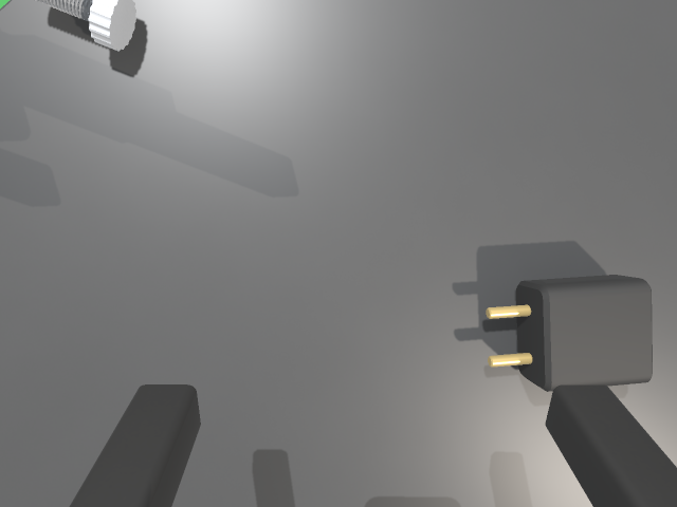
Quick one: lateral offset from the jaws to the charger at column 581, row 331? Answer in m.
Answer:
0.082 metres to the right
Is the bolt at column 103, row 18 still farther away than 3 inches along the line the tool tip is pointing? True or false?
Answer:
true
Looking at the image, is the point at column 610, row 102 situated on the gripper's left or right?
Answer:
right
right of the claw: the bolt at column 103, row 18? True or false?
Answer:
false
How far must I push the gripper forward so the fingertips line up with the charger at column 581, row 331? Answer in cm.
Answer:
6.2 centimetres
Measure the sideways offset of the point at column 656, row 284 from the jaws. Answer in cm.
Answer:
12.9 centimetres to the right
